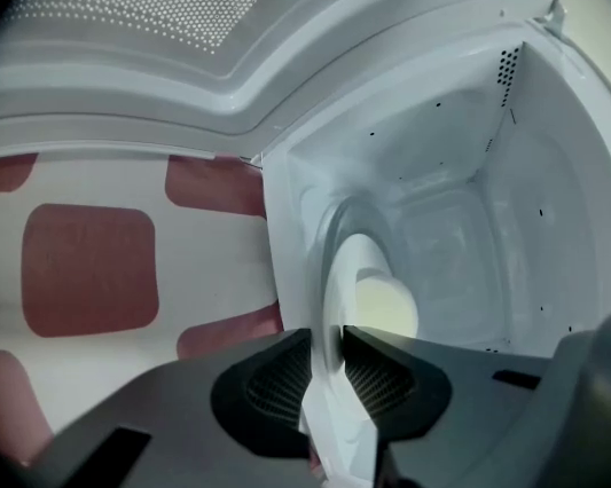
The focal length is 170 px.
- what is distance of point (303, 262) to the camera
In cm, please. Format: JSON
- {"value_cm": 11.2}
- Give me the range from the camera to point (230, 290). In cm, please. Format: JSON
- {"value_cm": 12.0}
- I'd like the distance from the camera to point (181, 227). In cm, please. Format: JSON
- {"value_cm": 10.5}
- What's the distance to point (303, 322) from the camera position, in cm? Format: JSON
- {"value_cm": 11.1}
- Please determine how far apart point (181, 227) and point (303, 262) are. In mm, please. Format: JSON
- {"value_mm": 85}
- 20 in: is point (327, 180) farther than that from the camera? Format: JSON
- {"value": false}
